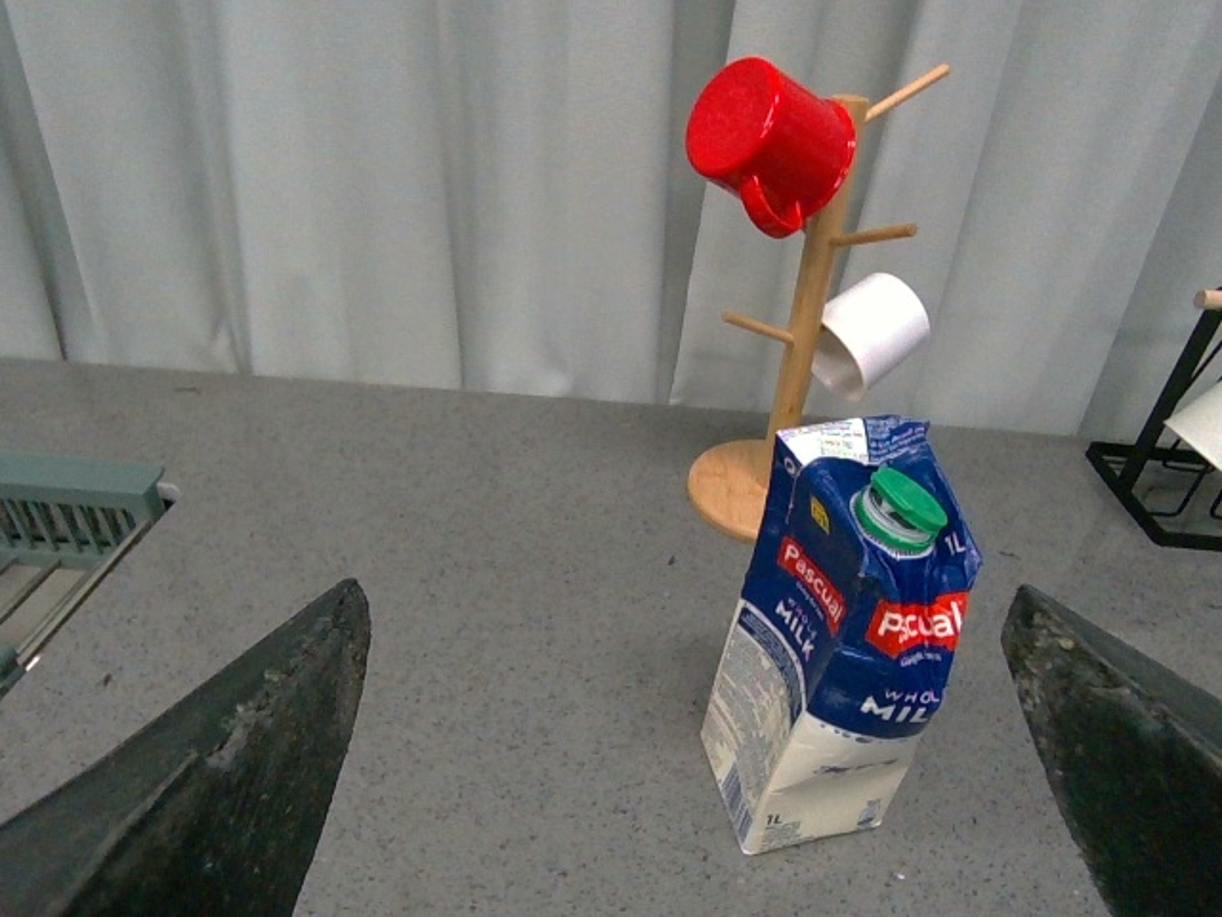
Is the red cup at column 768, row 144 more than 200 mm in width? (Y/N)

N

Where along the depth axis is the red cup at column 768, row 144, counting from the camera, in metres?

Around 0.395 m.

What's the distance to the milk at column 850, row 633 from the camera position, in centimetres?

Close to 27.3 cm.

